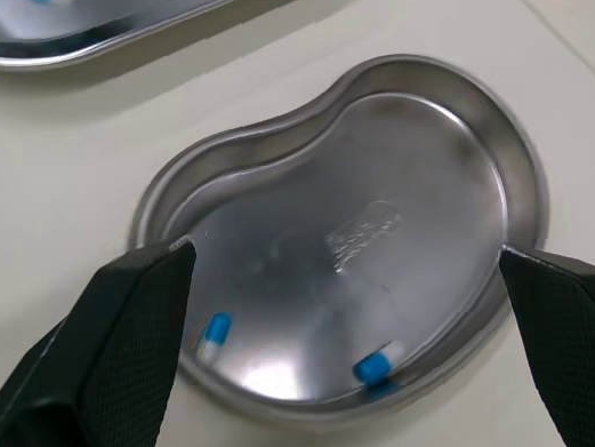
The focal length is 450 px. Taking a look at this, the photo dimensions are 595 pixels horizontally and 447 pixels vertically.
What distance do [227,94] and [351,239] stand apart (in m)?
0.08

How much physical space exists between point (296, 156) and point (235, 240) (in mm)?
45

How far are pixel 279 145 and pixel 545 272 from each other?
11.9 centimetres

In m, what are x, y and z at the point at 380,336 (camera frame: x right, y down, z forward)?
(0.032, 0.044, 0.171)

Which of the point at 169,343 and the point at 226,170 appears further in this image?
the point at 226,170

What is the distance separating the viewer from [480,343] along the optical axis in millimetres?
159

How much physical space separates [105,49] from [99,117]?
0.084ft

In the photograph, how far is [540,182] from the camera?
0.20m

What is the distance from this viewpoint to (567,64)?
0.858 ft

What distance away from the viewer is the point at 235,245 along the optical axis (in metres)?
0.17

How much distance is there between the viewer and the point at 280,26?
0.22m

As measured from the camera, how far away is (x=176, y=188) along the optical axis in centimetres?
15.8

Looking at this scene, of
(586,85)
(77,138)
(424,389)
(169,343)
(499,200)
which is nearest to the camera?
(169,343)

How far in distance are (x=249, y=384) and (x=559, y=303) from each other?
0.343 ft

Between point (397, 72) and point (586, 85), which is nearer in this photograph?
point (397, 72)

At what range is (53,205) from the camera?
16.1 cm

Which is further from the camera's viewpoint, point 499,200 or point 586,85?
point 586,85

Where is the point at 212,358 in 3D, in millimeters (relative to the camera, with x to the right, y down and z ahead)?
(-29, 46, 151)

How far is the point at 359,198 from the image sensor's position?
0.19m

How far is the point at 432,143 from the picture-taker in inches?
8.26

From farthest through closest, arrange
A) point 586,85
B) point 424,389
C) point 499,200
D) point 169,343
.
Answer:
point 586,85 → point 499,200 → point 424,389 → point 169,343

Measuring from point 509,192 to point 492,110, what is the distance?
0.04 metres

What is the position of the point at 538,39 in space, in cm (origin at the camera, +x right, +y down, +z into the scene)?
(14.7, -11.2, 26.4)
